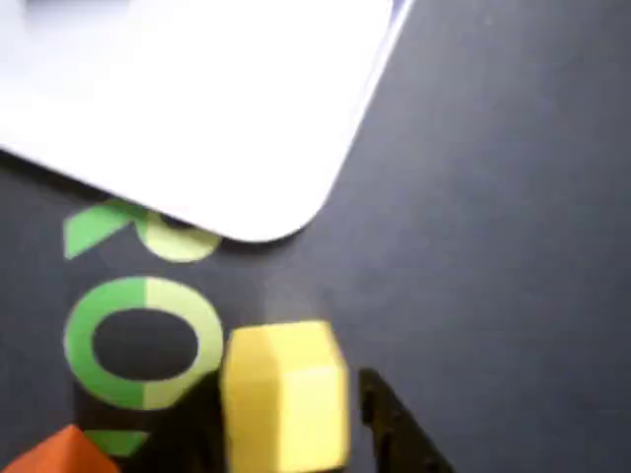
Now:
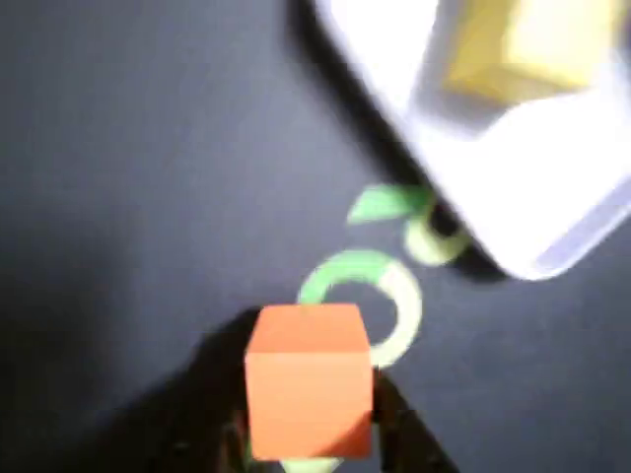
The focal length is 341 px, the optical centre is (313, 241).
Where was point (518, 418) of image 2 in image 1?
[457, 342]
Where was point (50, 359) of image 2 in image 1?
out of view
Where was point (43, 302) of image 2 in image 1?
out of view
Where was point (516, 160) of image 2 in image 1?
[281, 41]
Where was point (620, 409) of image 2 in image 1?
[613, 286]
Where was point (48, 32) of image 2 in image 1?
out of view
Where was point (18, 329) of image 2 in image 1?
out of view
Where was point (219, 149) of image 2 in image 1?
out of view
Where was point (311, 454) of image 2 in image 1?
out of view
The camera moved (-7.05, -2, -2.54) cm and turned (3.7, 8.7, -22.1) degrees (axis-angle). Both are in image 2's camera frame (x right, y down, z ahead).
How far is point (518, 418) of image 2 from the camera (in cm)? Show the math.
In image 1: (457, 342)
Lens distortion: small
With the camera's turn undone = (457, 342) rotated by (-3.7, -8.7, 22.1) degrees = (352, 398)
Disparity in x = 352 - 518 = -166 px
Pixels from centre = 352 - 313 = 39 px
Depth = (focal length * move right - pixels from centre * move ahead) / disparity = (341 * (-7.05) - 39 * (-2.54)) / (-166) = (-2404.05 - (-99.06)) / (-166) = -2304.99 / (-166) = 13.9 cm
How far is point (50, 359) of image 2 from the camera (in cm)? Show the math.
In image 1: out of view, so can't triangulate
Depth by eye ~ 10.4 cm
